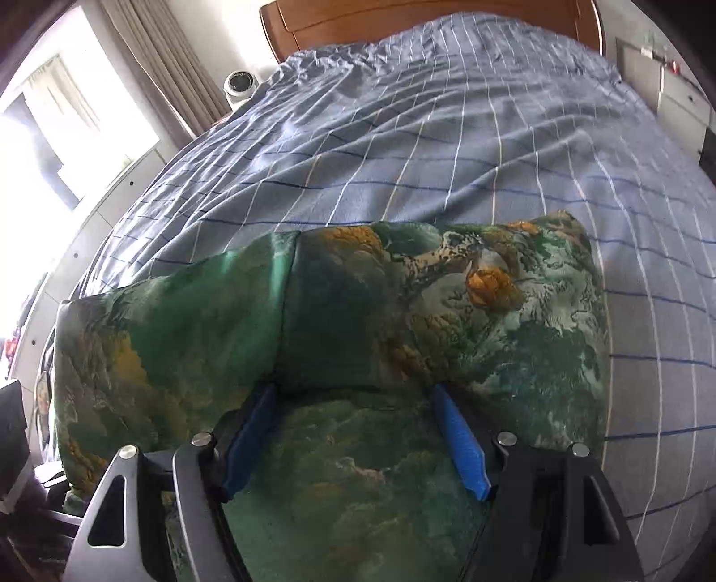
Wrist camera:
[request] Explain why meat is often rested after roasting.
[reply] Resting lets the juices settle back into the meat, so less is lost when it is carved.
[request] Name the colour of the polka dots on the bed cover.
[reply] The bed cover has no polka dots; it has a checked pattern of white and blue lines.
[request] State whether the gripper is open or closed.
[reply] Open, with its fingers apart.
[request] Now find how far the grey-blue checked cover near <447, 148> is from point <474, 297>. No need to be exact.
[reply] 25 cm
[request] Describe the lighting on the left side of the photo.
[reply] Bright daylight comes in from the left and washes out part of the view there.
